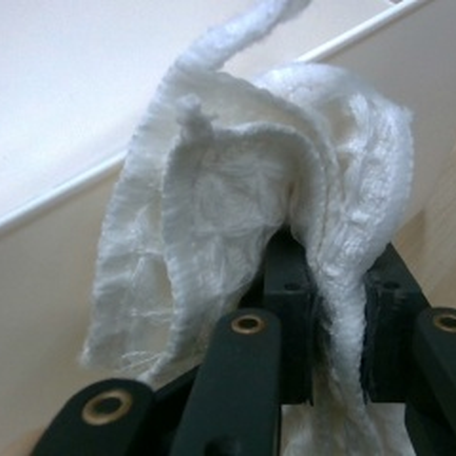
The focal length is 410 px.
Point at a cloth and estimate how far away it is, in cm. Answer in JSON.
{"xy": [249, 190], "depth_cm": 8.9}
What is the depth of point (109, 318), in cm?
9.3
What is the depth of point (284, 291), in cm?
7.8
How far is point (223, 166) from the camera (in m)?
0.09
